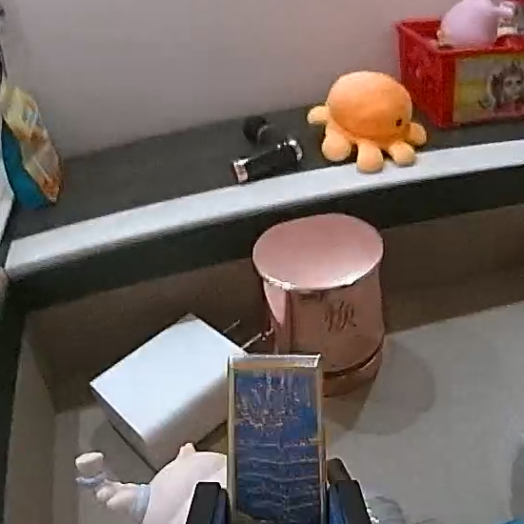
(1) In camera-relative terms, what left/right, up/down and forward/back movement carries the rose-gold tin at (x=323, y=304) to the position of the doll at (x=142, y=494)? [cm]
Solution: 5.2 centimetres left; 5.4 centimetres down; 3.5 centimetres back
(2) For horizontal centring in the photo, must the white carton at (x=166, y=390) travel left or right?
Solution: right
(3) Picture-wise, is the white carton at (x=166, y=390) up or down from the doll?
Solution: up
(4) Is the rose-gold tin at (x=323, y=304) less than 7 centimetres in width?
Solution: yep
